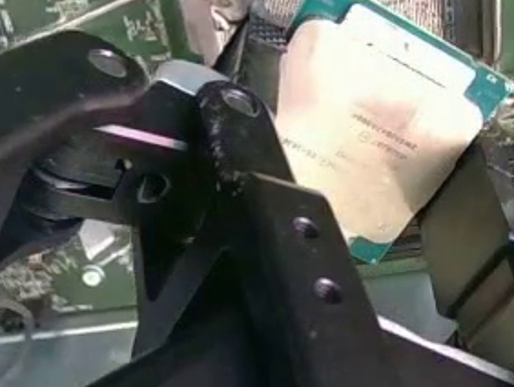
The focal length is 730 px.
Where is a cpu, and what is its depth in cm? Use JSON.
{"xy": [383, 108], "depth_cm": 14.6}
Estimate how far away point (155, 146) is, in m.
0.11
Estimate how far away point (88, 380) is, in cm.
23.5
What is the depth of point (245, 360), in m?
0.08
